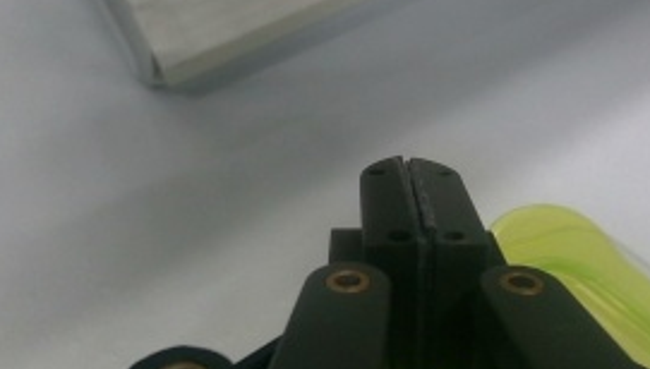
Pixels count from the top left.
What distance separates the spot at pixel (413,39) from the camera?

around 0.162 metres

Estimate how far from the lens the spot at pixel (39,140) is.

around 0.144 metres

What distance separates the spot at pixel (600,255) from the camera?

around 0.154 metres

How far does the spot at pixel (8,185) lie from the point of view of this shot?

around 0.141 metres

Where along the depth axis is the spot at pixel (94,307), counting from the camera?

around 0.135 metres

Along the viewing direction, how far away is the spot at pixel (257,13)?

around 0.147 metres

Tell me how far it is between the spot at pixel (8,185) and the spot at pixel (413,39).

around 0.120 metres

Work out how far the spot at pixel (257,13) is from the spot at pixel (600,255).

around 0.125 metres

